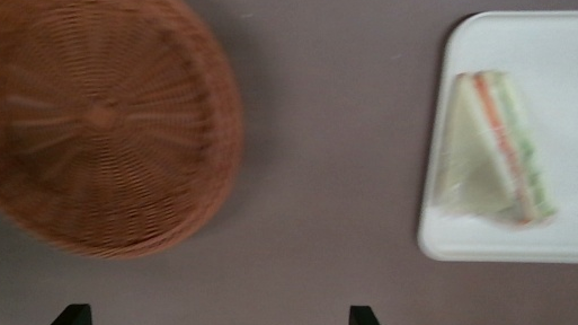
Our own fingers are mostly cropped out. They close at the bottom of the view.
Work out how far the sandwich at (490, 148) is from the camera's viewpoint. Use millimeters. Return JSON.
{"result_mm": 448}
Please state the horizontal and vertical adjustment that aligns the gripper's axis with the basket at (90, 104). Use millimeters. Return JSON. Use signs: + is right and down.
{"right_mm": -157, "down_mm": -73}
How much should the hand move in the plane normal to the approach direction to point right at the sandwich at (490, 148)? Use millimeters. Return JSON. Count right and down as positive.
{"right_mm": 255, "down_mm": -28}
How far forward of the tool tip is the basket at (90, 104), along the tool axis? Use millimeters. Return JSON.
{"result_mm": 304}
